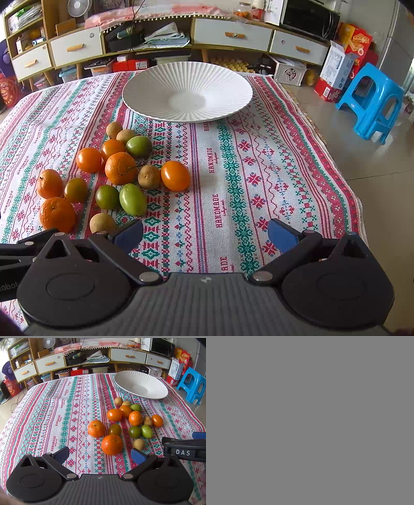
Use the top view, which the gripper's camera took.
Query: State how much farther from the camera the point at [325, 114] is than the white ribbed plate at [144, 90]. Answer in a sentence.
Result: The point at [325, 114] is farther from the camera than the white ribbed plate at [144, 90] by 718 mm.
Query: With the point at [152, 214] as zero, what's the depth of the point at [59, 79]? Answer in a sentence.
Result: Along the optical axis, the point at [59, 79] is offset behind the point at [152, 214] by 752 mm.
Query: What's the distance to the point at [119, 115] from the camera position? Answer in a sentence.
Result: From the look of it, the point at [119, 115] is 289 mm from the camera.
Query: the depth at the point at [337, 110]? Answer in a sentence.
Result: The camera is separated from the point at [337, 110] by 1081 mm.
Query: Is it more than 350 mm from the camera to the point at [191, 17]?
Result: Yes.
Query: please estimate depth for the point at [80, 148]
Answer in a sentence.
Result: The distance from the camera to the point at [80, 148] is 234 mm.
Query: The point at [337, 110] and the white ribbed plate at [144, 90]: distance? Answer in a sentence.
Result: As the crow flies, the point at [337, 110] to the white ribbed plate at [144, 90] is 1345 mm.
